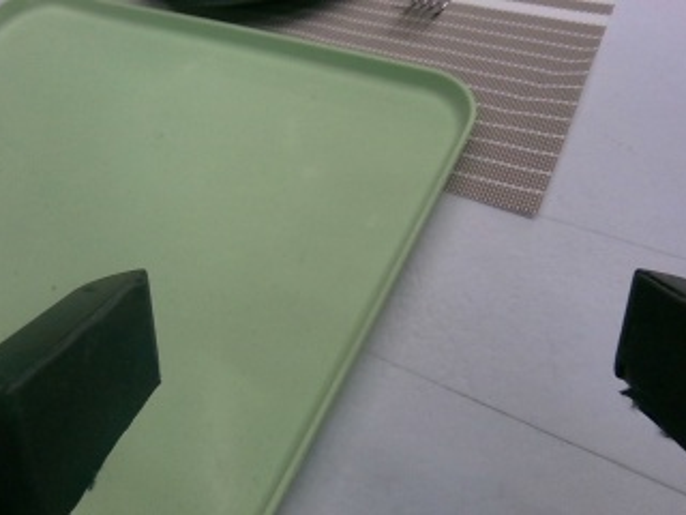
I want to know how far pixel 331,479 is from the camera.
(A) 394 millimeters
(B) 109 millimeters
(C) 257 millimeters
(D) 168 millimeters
(D) 168 millimeters
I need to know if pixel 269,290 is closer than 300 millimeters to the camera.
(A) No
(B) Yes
(B) Yes
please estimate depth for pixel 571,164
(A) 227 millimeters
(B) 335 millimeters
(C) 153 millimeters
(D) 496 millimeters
(A) 227 millimeters
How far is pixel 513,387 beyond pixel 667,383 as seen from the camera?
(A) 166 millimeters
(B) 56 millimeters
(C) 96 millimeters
(C) 96 millimeters
